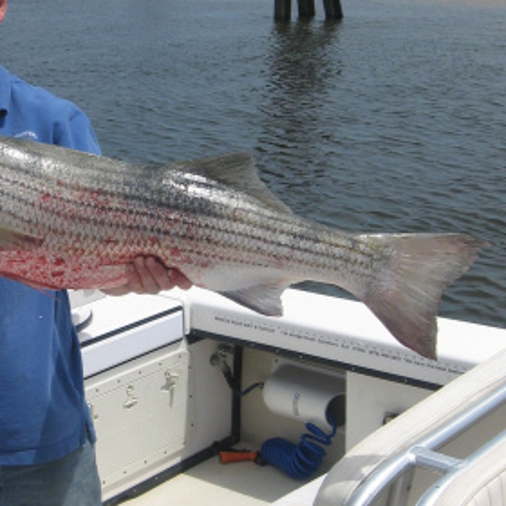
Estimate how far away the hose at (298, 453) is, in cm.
508.6
